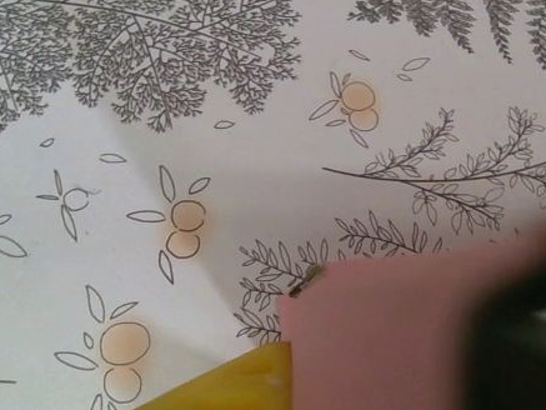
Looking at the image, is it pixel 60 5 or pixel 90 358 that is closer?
pixel 90 358

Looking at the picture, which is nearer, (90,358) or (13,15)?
(90,358)

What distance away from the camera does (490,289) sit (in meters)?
0.140

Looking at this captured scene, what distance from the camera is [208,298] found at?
0.434ft

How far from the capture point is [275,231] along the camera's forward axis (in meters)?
0.137

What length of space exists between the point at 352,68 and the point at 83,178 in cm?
8.6

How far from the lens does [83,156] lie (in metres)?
0.142

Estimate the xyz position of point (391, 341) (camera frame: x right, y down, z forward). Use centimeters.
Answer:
(3.3, 3.7, 13.3)

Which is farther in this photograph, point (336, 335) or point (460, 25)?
point (460, 25)

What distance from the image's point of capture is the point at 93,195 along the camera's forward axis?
139 mm

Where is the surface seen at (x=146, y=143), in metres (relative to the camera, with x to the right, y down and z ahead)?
(-0.036, -0.018, 0.143)

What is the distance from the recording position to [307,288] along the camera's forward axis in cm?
13.4

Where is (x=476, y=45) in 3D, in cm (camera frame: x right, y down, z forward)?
(6.5, -5.1, 15.1)

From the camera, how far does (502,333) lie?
0.456 feet

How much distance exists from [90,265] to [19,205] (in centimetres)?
2.7

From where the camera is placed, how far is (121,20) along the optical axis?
0.152 metres

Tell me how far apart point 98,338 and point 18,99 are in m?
0.074

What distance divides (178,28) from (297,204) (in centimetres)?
6.7

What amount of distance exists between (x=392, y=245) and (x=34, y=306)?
0.098 m

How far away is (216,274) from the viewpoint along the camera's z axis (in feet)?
0.439
